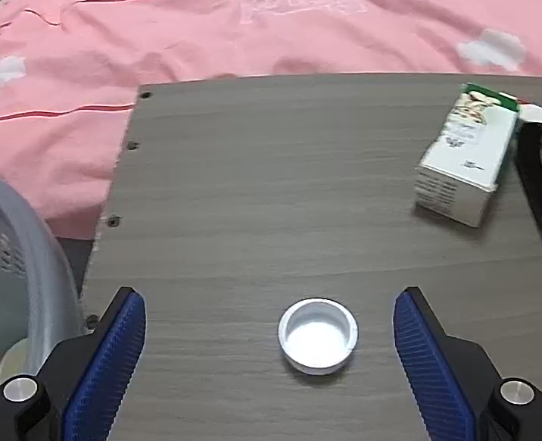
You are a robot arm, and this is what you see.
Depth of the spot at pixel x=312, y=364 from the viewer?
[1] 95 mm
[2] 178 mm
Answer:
2
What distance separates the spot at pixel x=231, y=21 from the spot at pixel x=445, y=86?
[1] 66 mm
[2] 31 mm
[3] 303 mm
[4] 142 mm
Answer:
3
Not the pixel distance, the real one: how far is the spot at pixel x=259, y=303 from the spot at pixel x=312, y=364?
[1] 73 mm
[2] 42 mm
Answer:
2
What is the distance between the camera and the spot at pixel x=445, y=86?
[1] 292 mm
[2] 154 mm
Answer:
1
